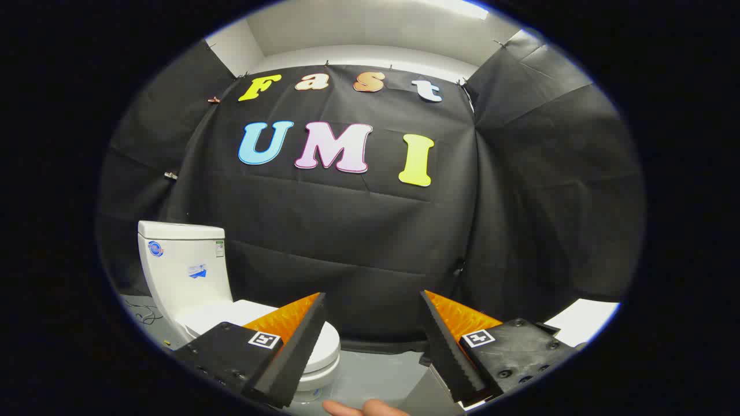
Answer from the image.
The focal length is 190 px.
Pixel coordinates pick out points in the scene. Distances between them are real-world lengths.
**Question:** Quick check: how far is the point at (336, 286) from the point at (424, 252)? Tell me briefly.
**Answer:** About 411 mm, straight-line.

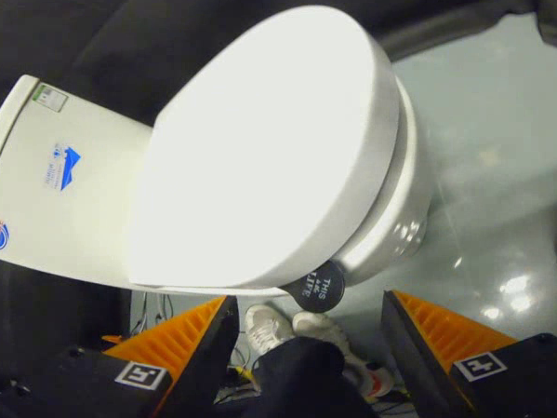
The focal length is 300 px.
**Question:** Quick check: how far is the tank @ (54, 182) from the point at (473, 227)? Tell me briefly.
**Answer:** About 619 mm, straight-line.

